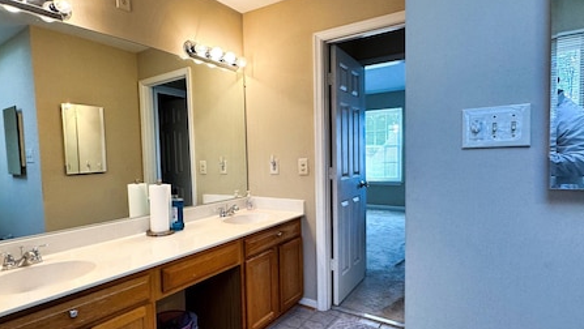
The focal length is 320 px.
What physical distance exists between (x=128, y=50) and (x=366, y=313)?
2.51 metres

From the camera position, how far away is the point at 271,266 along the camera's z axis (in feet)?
7.38

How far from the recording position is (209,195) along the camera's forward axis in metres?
2.50

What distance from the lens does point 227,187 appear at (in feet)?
8.74

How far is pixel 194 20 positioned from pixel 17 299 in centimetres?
206

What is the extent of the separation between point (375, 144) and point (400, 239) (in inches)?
111

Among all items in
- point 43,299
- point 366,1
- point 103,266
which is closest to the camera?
point 43,299

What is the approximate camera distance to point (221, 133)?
104 inches

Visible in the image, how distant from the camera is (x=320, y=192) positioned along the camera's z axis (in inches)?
100

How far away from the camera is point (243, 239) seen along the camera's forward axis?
1.99 meters

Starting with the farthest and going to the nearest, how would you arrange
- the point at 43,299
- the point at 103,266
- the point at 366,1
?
the point at 366,1 > the point at 103,266 > the point at 43,299

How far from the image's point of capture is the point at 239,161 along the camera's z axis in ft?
9.12

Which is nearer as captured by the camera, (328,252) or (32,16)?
(32,16)

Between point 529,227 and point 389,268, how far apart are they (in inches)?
106

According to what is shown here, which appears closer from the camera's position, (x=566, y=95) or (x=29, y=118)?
(x=566, y=95)

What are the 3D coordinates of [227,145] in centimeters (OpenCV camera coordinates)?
(-56, -16, 269)

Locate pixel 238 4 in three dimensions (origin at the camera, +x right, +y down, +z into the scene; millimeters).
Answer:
(-455, -1301, 2652)

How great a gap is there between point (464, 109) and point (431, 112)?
3.7 inches

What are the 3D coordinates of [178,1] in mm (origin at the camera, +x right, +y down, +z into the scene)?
(-805, -1130, 2220)

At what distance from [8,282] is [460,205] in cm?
176

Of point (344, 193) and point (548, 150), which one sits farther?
point (344, 193)

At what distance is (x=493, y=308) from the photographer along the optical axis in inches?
43.3

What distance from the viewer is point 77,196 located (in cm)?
161
